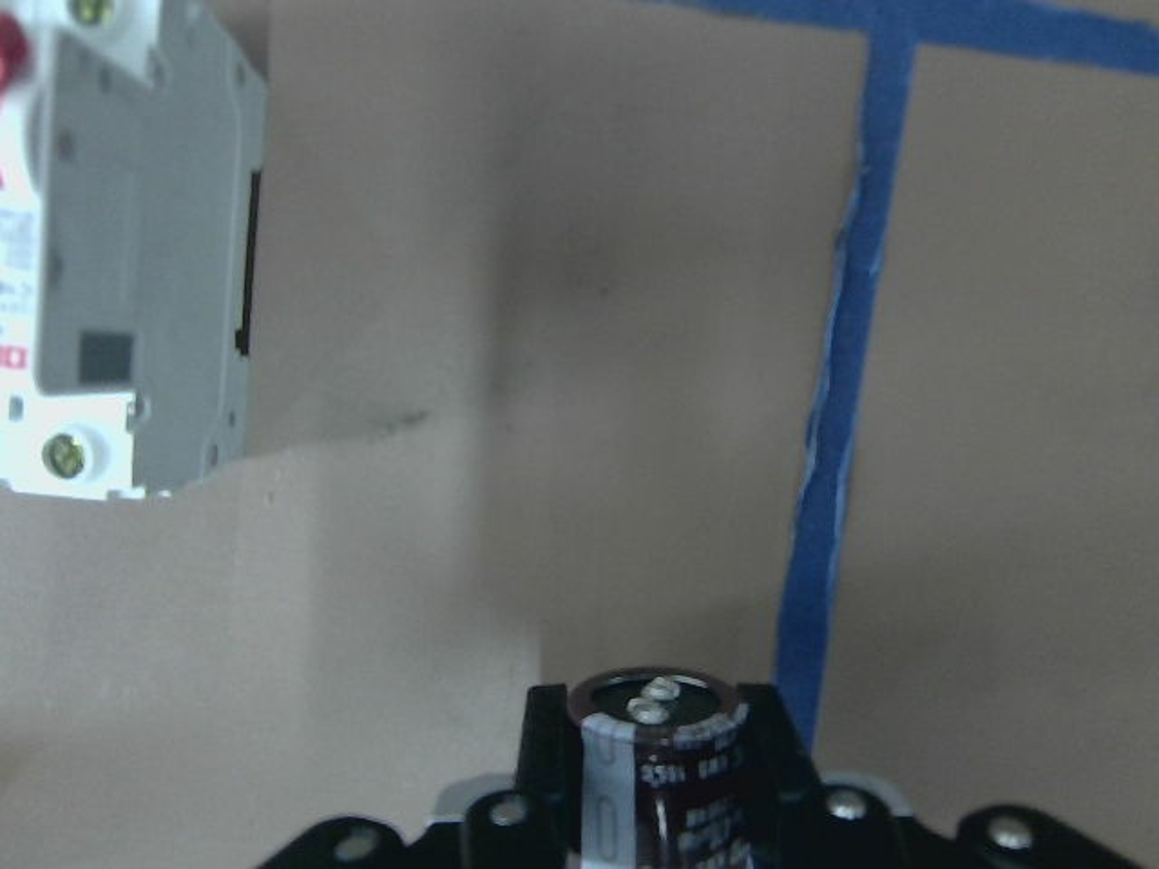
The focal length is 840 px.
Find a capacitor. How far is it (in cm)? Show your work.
Location: (658, 725)
Opposite edges: (582, 769), (742, 767)
Apparent span = sqrt((742 - 582)^2 + (769 - 767)^2) = 160 px
True span ≈ 2.6 cm
Depth = focal length * true span / apparent span = 840 * 2.6 / 160 = 13.7 cm
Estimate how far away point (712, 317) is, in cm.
16.6
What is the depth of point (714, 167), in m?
0.16
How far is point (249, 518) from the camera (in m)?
0.17
